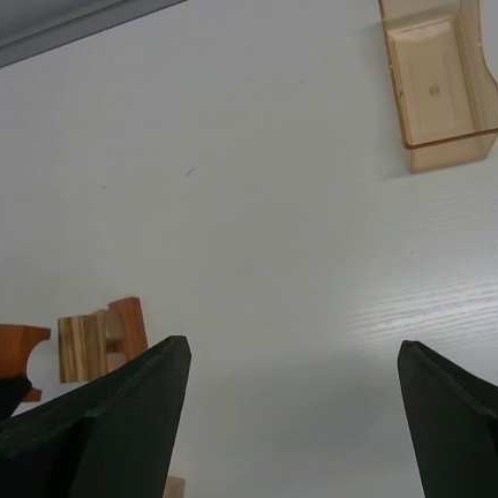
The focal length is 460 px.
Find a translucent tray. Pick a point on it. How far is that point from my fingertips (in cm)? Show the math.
Where the fingertips would meet: at (290, 348), depth ≈ 14.9 cm
Translucent tray: at (447, 92), depth ≈ 42.5 cm
Forward = object depth − fingertip depth = 42.5 − 14.9 = 27.6 cm
Right of the fingertips ≈ 14.3 cm
Down from the fingertips ≈ -20.0 cm
Distance = √(forward² + right² + down²) = √(27.6² + 14.3² + (-20.0)²) = 37.0 cm
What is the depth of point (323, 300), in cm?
43.3
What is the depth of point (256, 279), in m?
0.45
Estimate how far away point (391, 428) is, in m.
0.40
